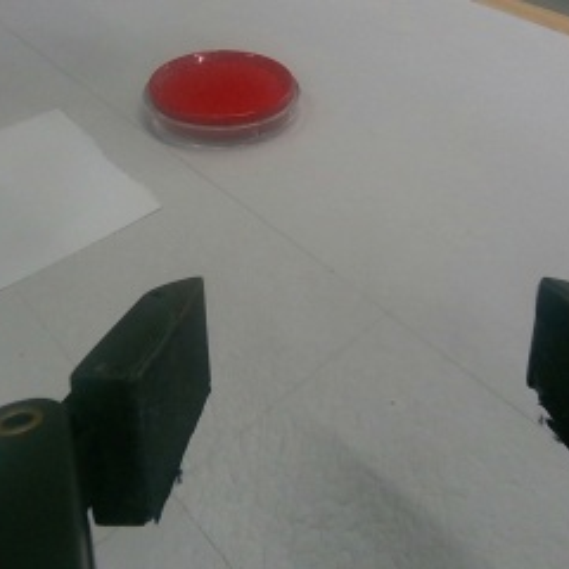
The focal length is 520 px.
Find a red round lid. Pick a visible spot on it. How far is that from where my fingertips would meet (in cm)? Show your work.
Where the fingertips would meet: at (364, 313), depth ≈ 11.2 cm
Red round lid: at (214, 88), depth ≈ 26.7 cm
Forward = object depth − fingertip depth = 26.7 − 11.2 = 15.5 cm
Right of the fingertips ≈ -6.6 cm
Down from the fingertips ≈ -10.8 cm
Straight-line distance = √(forward² + right² + down²) = √(15.5² + (-6.6)² + (-10.8)²) = 20.0 cm
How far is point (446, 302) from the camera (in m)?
0.190
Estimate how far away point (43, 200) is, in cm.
22.0
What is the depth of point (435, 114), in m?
0.283
